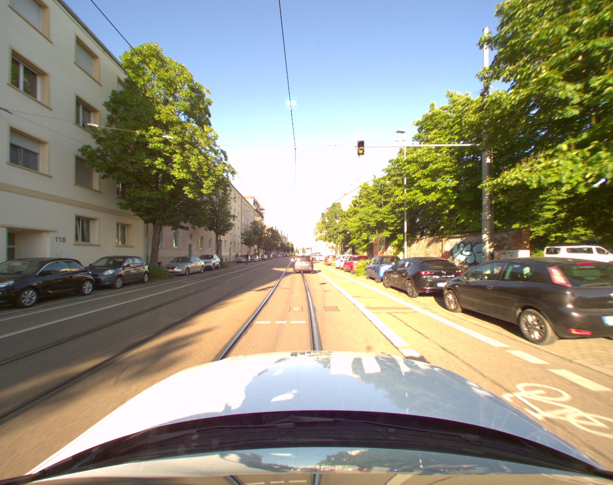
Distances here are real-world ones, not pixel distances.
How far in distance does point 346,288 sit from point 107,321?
8462 millimetres

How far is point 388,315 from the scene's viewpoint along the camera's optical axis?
6374 millimetres

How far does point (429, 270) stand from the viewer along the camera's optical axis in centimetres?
873

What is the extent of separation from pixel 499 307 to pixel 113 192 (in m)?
20.5

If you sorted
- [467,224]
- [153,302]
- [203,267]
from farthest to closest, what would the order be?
1. [203,267]
2. [467,224]
3. [153,302]

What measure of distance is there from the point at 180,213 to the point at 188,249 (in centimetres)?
1312

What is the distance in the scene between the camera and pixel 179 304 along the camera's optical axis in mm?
7991

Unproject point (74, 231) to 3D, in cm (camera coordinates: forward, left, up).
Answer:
(1376, 1224, 57)

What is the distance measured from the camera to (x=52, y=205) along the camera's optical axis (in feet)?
41.4

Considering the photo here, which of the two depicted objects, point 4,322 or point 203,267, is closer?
point 4,322

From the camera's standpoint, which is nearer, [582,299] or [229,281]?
[582,299]

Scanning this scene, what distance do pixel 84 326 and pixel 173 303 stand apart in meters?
2.57

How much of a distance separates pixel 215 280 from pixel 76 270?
6.46m

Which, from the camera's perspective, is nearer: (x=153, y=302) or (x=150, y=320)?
(x=150, y=320)

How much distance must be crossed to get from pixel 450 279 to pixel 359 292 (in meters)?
3.76

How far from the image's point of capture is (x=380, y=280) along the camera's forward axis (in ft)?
45.8

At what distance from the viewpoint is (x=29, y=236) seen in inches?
481

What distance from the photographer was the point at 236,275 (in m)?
18.6

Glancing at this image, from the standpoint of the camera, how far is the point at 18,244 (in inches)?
475

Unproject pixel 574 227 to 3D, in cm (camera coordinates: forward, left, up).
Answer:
(976, -1016, 56)

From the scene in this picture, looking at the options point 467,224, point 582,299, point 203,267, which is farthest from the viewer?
point 203,267

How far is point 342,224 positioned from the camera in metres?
31.6

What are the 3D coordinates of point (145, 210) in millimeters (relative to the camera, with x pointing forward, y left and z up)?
(15587, 9612, 1841)
